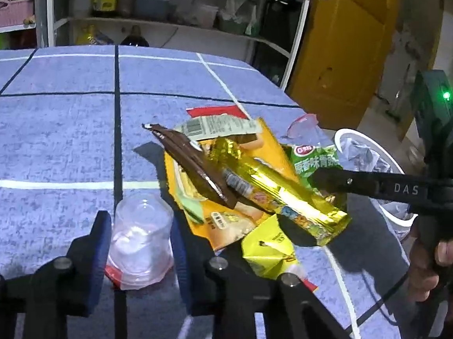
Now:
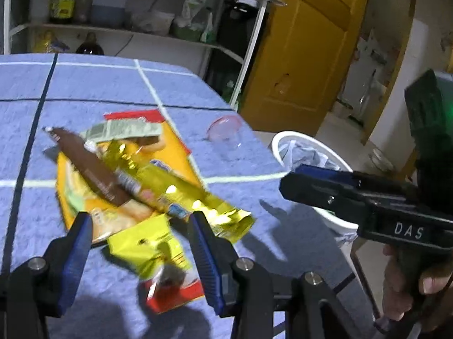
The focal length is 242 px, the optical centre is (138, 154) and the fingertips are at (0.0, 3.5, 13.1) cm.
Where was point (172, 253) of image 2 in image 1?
[288, 254]
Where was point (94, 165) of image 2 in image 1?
[204, 164]
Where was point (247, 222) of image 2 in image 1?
[344, 222]
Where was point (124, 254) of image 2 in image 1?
[255, 257]
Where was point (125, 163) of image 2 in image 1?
[235, 162]
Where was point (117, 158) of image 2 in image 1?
[224, 157]
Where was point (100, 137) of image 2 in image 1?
[200, 134]
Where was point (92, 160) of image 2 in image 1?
[201, 159]
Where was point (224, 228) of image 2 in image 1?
[326, 229]
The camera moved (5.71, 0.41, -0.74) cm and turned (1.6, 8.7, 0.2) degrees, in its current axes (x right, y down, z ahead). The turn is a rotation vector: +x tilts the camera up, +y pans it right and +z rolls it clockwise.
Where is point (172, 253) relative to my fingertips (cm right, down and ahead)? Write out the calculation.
Same point in image 1: (288, 254)
Lens distortion: too large to triangulate
Depth ~ 14.7 cm
Right of the camera ~ 2.2 cm
Down from the camera ~ 6.5 cm
Offset = (right, down, depth) - fingertips = (2.2, 6.5, 14.7) - (0.0, 3.5, 13.1) = (2.2, 3.0, 1.6) cm
Between the fingers? no
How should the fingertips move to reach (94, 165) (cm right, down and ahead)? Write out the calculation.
Same point in image 1: (204, 164)
Lens distortion: small
Corrected for the turn = (204, 164) rotated by (-1.6, -8.7, -0.2) degrees = (166, 170)
Shift in x = 166 - 94 = 72 px
Pixels from centre = 166 - 138 = 28 px
Depth = (focal length * move right - pixels from centre * move ahead) / shift = (242 * 5.71 - 28 * (-0.74)) / 72 = (1381.82 - (-20.72)) / 72 = 1402.54 / 72 = 19.5 cm
Right of the camera = (x - centre x) * depth / focal length = (94 - 138) * 19.5 / 242 = -3.5 cm
Down from the camera = (y - centre y) * depth / focal length = (165 - 154) * 19.5 / 242 = 0.9 cm
Offset = (right, down, depth) - fingertips = (-3.5, 0.9, 19.5) - (0.0, 3.5, 13.1) = (-3.5, -2.6, 6.4) cm
Between the fingers? no
